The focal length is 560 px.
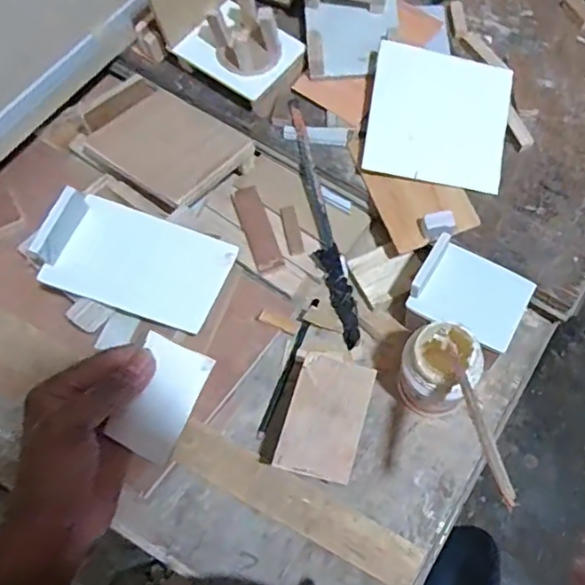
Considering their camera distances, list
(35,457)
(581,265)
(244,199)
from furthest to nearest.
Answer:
(244,199)
(581,265)
(35,457)

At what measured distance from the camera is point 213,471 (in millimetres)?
614

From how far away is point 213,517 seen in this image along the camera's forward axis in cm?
59.8

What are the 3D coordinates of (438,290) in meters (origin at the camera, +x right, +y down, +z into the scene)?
(0.164, -0.002, 0.596)

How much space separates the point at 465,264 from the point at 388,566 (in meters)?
0.33

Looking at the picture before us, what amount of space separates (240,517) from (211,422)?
4.10 inches

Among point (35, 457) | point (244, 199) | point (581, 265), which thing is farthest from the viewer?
point (244, 199)

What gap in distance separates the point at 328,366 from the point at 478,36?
1.589 feet

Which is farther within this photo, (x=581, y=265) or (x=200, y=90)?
(x=200, y=90)

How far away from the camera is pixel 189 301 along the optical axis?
2.068ft

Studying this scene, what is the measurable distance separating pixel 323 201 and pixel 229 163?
11.7 cm

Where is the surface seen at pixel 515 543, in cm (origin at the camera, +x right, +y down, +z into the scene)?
(53.6, 60.6, 124.6)

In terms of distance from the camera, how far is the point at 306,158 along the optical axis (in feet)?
2.25

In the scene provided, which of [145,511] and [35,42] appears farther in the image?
[35,42]

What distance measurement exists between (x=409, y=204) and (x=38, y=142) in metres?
0.47

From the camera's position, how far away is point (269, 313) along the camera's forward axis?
2.184 ft

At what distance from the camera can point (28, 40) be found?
2.363 ft

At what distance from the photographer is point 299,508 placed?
58.0 centimetres

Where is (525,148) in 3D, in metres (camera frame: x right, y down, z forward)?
(0.290, -0.180, 0.651)

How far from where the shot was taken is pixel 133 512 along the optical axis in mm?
627

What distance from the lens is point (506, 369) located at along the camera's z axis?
2.013 feet

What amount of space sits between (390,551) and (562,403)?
999 millimetres

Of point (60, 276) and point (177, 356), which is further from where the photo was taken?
point (60, 276)
